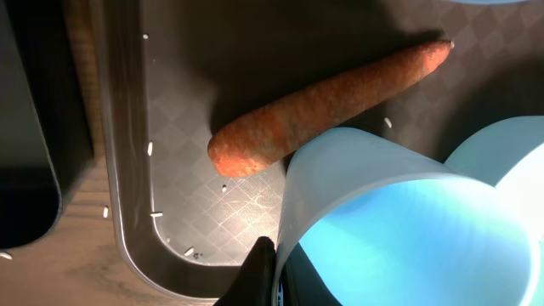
### Range to the carrot? Answer in a sentence.
The distance between the camera and the carrot comes out to 12.4 centimeters.

### Edge to edge, how wide is the carrot? Answer in a sentence.
Edge to edge, the carrot spans 2.1 centimeters.

### What size is the carrot along its longest edge? Answer in a sentence.
Along its longest axis, the carrot measures 12.0 centimeters.

